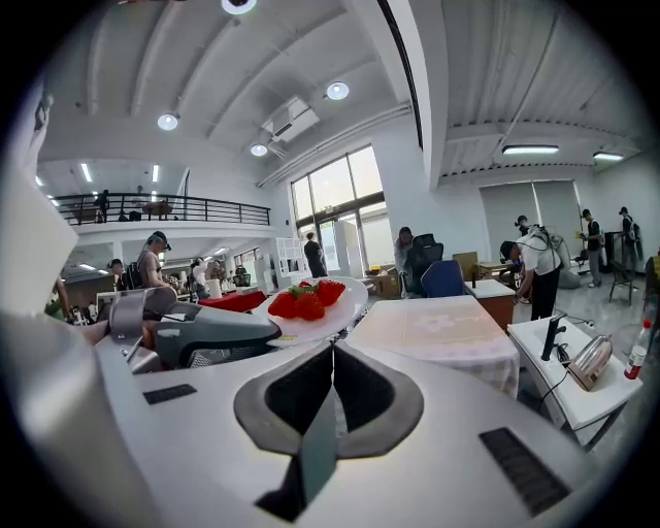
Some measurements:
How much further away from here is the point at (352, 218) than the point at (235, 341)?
Around 15.6 ft
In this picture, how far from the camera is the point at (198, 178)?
Around 12.5 ft
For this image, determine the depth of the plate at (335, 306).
Around 0.6 ft
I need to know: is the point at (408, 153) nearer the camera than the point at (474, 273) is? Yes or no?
No
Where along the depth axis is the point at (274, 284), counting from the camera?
Around 18.3 ft
